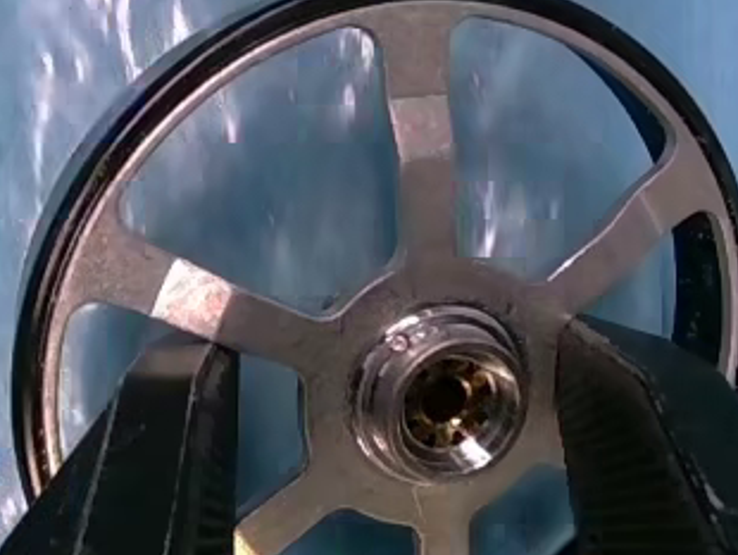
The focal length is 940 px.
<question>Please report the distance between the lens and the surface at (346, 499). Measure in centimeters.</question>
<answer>I'd estimate 9.6 centimeters.</answer>
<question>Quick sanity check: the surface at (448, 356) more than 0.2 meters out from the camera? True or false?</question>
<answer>False.</answer>
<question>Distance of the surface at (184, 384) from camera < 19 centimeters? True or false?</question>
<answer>True.</answer>
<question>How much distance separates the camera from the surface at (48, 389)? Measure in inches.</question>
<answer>3.4 inches from the camera.</answer>
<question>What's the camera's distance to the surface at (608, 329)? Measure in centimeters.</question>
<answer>Maybe 9.0 centimeters.</answer>
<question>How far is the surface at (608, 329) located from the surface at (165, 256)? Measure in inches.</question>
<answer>1.7 inches or so.</answer>
